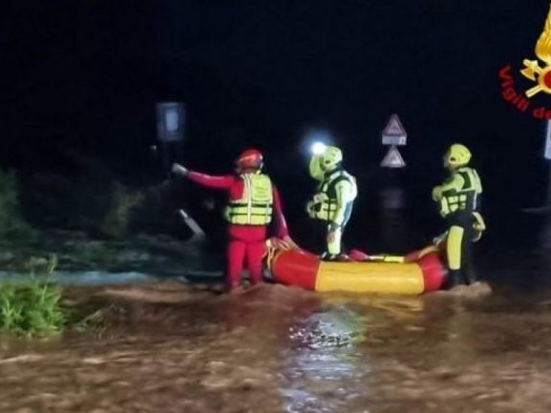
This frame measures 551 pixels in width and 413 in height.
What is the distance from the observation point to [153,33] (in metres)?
24.5

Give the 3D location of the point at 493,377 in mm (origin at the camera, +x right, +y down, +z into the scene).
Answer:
(1478, 1160, 9455)

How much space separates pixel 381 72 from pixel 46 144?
267 inches

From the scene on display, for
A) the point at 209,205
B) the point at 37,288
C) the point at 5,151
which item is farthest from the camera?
the point at 5,151

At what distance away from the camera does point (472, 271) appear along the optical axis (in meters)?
12.8

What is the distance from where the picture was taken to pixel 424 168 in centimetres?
2444

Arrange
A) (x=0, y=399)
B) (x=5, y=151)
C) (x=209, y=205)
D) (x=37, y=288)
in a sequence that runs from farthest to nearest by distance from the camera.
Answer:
(x=5, y=151) > (x=209, y=205) > (x=37, y=288) > (x=0, y=399)

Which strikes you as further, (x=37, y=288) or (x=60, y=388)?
(x=37, y=288)

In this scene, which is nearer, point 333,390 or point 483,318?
point 333,390

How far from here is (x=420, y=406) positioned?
875 centimetres

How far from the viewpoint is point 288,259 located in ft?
40.4

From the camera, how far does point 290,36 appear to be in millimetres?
25474

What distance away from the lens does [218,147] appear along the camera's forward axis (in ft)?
77.4

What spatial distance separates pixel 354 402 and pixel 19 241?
742 cm

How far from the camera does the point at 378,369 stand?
963cm

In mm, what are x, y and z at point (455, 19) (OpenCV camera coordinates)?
(3325, -3467, 25789)

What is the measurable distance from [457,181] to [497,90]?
13695mm

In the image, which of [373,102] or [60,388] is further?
[373,102]

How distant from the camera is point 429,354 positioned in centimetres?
1010

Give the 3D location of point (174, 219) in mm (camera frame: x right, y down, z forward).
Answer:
(-1305, 172, 17908)

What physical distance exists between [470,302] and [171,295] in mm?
2626

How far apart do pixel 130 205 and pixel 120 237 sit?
0.70m

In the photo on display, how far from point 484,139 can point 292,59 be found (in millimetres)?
3787
